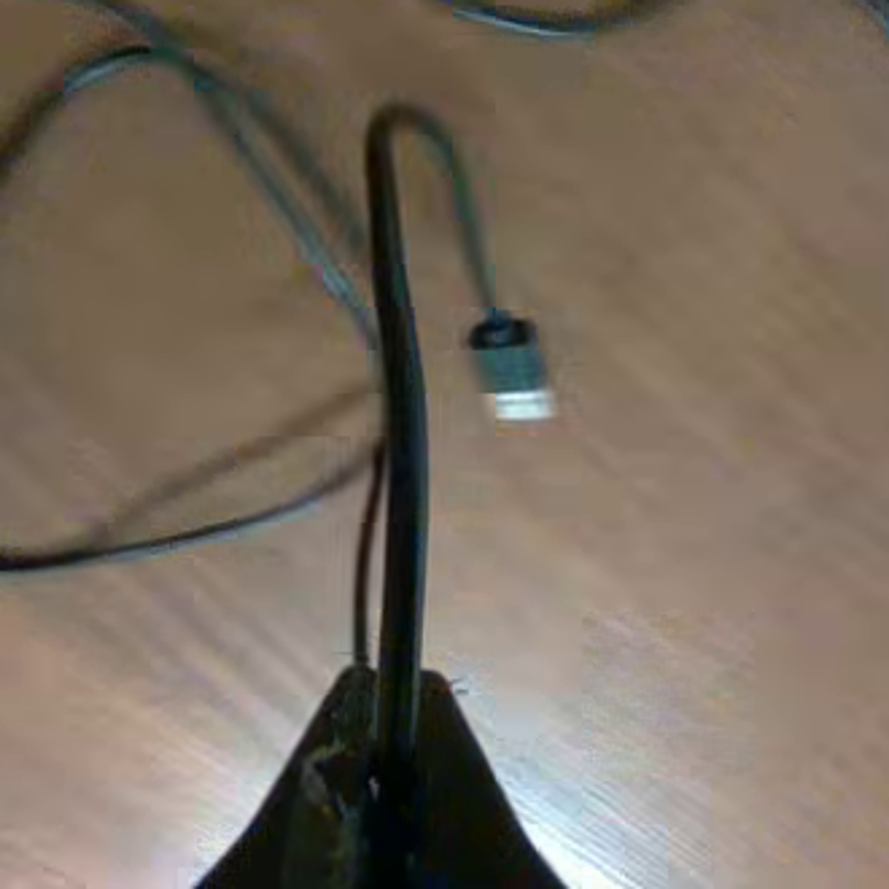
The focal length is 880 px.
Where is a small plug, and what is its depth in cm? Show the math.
Location: (510, 370)
Edges: (494, 310), (527, 419)
Span in pixels = sqrt((527 - 494)^2 + (419 - 310)^2) = 114 px
Physical span: about 3.1 cm
Depth = focal length * physical span / span in pixels = 880 * 3.1 / 114 = 23.9 cm
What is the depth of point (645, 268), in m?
0.235
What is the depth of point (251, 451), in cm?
22.3
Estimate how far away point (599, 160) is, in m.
0.226
